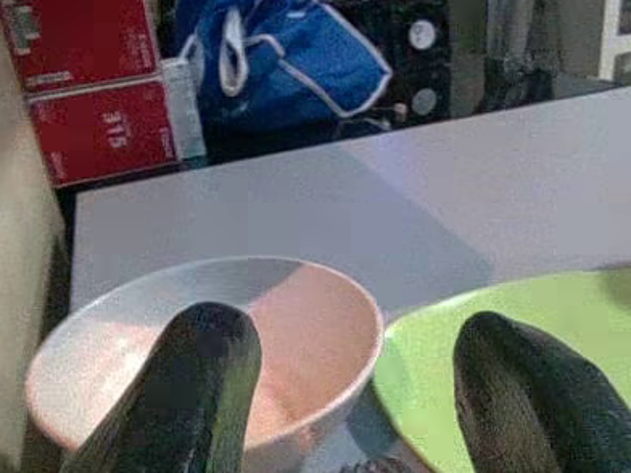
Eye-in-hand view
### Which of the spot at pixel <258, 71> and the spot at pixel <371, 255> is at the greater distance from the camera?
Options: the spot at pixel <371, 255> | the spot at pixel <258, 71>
the spot at pixel <258, 71>

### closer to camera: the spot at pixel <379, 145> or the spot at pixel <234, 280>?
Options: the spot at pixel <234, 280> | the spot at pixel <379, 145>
the spot at pixel <234, 280>

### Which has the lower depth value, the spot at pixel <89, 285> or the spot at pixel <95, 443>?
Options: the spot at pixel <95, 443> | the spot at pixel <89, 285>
the spot at pixel <95, 443>

